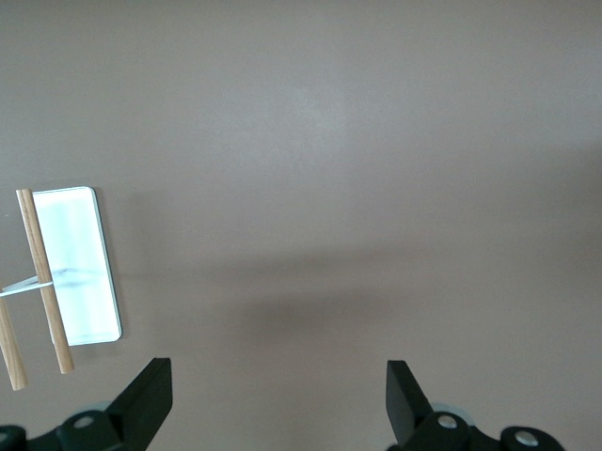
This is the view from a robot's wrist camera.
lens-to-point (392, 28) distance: 49.6 cm
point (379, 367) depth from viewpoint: 58.0 cm
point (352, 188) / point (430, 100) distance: 16.5 cm
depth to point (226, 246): 54.7 cm
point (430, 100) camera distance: 51.1 cm
